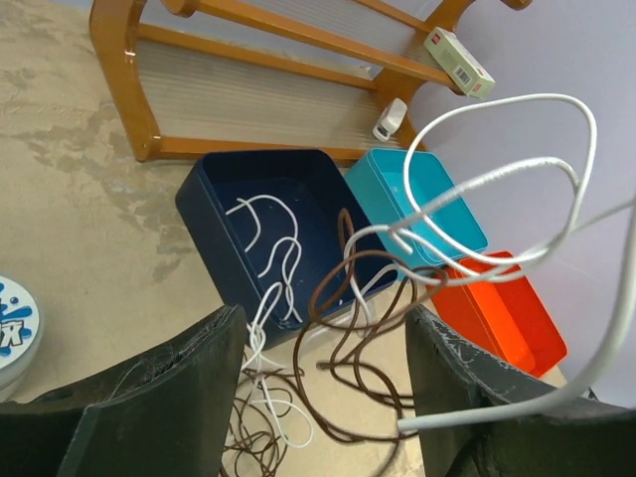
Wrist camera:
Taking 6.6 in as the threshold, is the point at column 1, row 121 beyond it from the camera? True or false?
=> True.
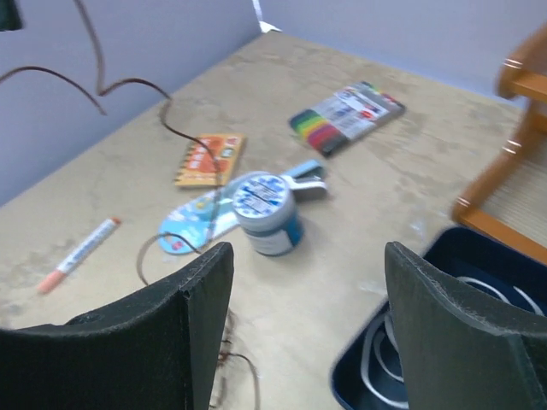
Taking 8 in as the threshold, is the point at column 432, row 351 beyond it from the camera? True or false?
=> False.
